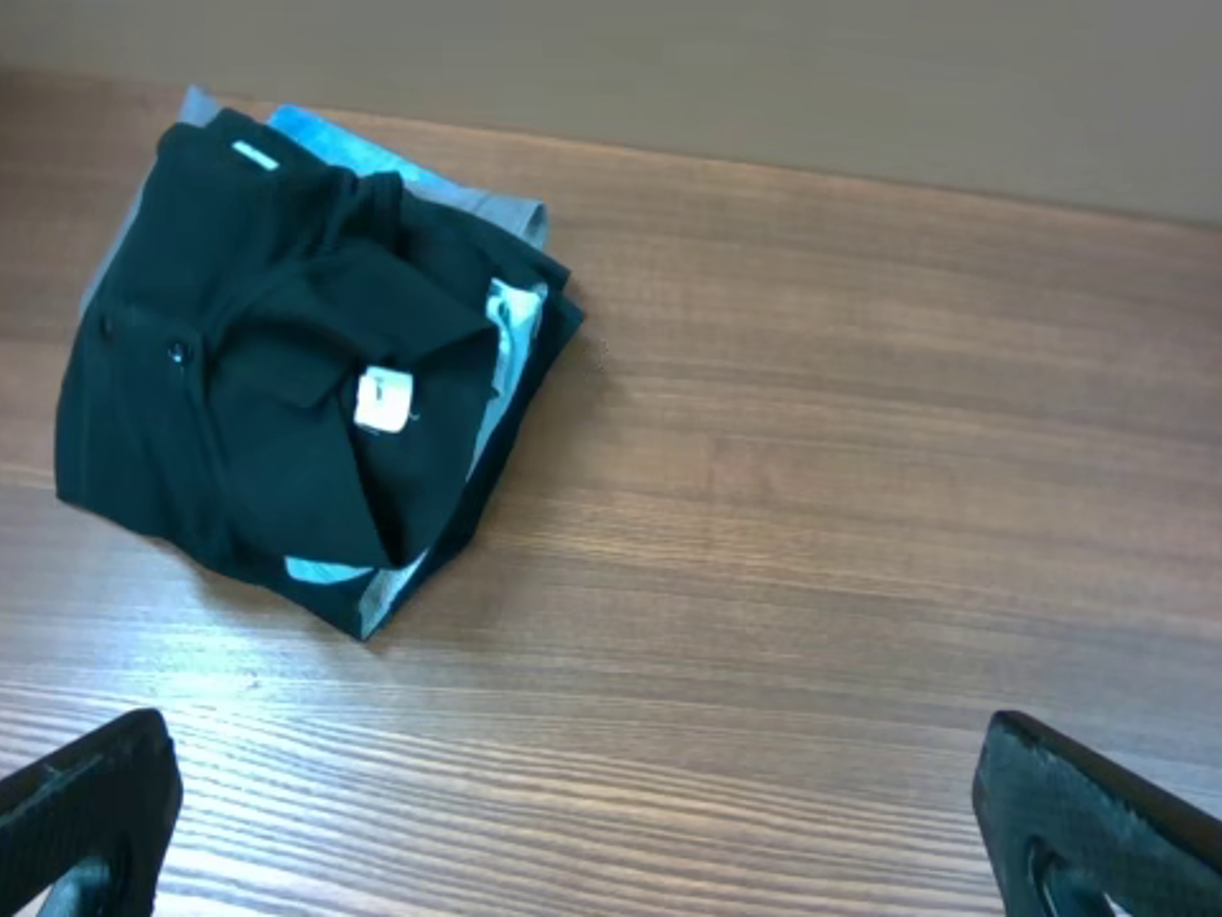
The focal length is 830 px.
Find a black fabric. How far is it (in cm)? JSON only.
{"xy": [291, 278], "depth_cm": 39.4}
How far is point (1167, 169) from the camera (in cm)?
67.2
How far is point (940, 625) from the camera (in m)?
0.516
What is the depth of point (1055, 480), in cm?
57.4
